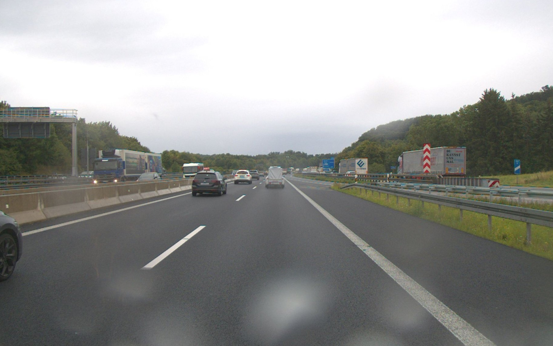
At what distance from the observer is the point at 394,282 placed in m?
6.77

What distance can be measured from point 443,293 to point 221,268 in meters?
3.38

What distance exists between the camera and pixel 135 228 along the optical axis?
43.1ft

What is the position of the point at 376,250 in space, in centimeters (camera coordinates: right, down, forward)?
(199, 146, 979)

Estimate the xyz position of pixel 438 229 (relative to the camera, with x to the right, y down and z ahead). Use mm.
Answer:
(4475, 1484, 13506)

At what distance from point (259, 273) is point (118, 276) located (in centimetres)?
207

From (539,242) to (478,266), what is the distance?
347 centimetres

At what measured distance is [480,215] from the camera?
52.9 feet

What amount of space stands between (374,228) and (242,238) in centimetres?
422

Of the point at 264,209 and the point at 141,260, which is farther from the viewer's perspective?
the point at 264,209

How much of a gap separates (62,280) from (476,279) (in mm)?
5828

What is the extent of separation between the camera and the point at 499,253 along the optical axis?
951 cm

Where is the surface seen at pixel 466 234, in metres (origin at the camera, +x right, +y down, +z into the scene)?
(4.90, 1.50, 12.59)

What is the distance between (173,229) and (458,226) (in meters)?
8.09

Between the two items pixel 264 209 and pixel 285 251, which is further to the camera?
pixel 264 209

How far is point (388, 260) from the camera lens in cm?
871

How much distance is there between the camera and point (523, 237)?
10772 mm

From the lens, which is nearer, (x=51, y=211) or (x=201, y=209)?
(x=51, y=211)

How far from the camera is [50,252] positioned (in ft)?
30.3

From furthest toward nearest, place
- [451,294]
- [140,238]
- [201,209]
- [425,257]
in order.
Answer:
1. [201,209]
2. [140,238]
3. [425,257]
4. [451,294]

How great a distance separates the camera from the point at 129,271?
7.56 m

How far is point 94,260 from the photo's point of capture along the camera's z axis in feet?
27.9

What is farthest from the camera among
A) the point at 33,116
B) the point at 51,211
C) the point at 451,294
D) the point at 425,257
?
the point at 33,116
